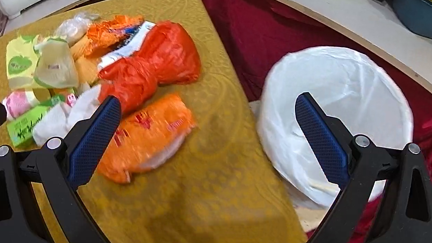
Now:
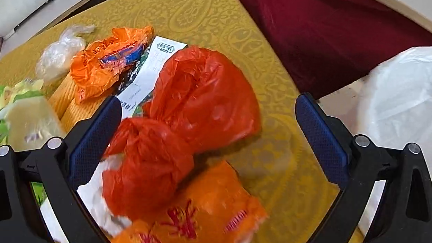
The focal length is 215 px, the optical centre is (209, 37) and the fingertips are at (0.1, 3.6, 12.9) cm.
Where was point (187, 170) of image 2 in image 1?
[152, 88]
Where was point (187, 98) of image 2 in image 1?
[159, 45]
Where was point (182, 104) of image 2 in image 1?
[156, 48]
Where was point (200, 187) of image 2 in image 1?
[158, 101]
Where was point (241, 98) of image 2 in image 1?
[189, 49]
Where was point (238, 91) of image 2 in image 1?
[187, 45]
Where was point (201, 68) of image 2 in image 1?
[169, 31]
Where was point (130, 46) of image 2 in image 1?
[127, 26]
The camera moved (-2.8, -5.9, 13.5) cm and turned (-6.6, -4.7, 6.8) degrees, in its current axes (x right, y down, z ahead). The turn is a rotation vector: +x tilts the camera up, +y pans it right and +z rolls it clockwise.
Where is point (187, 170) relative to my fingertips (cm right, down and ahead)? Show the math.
Match in image 1: (152, 88)
Lens distortion: too large to triangulate
Estimated depth: about 13.9 cm
Right of the camera: about -1.7 cm
Down from the camera: about 10.0 cm
From the fingertips = (right, down, depth) - fingertips = (-1.7, 10.0, 13.9) - (0.1, 3.6, 12.9) = (-1.8, 6.4, 1.0) cm
Would closing now pinch that exact spot? no
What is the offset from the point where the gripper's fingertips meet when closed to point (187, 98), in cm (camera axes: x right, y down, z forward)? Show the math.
Match in image 1: (159, 45)
Lens distortion: small
With the camera's turn undone = (159, 45) rotated by (6.6, 4.7, -6.8) degrees = (177, 25)
Disparity in y = 25 - 98 = -73 px
Pixels from centre = 25 - 37 = -12 px
Depth = (focal length * move down - pixels from centre * move ahead) / disparity = (215 * (-5.9) - (-12) * 13.5) / (-73) = (-1268.5 - (-162)) / (-73) = -1106.5 / (-73) = 15.2 cm
Right of the camera: about -1.7 cm
Down from the camera: about 4.5 cm
From the fingertips = (right, down, depth) - fingertips = (-1.7, 4.5, 15.2) - (0.1, 3.6, 12.9) = (-1.8, 0.9, 2.3) cm
Would closing now pinch that exact spot? no
